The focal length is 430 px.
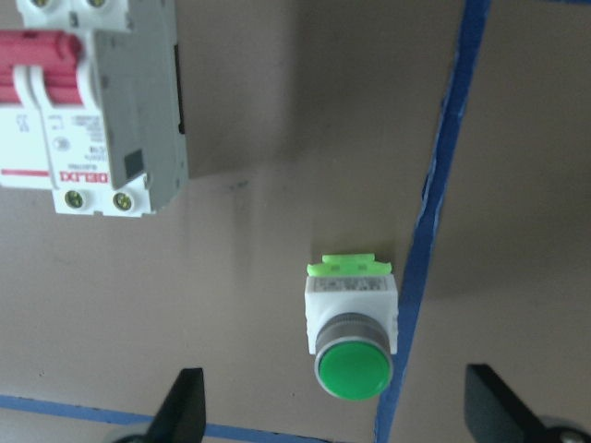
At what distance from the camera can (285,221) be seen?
0.195m

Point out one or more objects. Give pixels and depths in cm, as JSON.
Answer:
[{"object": "white circuit breaker", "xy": [88, 102], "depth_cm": 11.6}, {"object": "table", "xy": [278, 305], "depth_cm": 21.2}, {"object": "button", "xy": [353, 327], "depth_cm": 15.0}]

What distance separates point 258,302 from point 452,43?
0.143 metres

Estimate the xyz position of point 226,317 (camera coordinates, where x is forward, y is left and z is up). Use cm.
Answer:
(21.7, 3.8, -5.0)

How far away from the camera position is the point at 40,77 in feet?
0.367

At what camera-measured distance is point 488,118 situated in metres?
0.173

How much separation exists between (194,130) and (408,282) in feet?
0.394

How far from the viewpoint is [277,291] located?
0.209 meters

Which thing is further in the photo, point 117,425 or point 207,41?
point 117,425

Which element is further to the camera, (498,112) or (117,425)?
(117,425)

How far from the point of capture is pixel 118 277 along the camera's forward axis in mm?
213

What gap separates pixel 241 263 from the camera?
8.07 inches

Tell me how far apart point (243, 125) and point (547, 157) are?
128 mm

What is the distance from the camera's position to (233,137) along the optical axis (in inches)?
7.22

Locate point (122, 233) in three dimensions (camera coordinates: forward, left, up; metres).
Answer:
(0.204, 0.085, -0.007)

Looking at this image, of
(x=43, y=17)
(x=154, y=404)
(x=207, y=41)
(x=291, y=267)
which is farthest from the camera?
(x=154, y=404)

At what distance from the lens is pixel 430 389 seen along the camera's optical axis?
22.4 centimetres

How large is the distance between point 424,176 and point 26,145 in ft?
0.477
